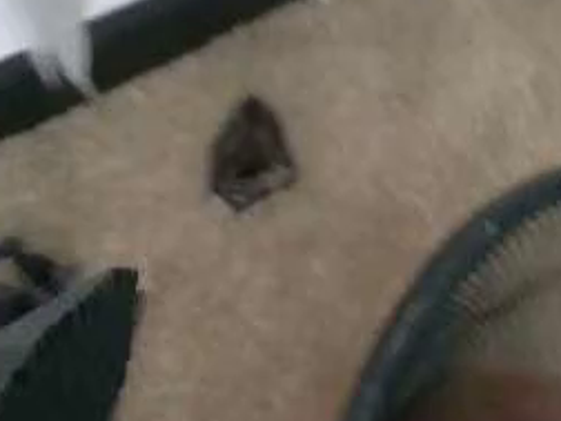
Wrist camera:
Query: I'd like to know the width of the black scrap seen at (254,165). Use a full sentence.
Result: Measured across, the black scrap seen at (254,165) comes to 5 cm.
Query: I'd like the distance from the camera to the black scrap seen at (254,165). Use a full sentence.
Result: Looking through the camera, the black scrap seen at (254,165) is about 47 cm away.
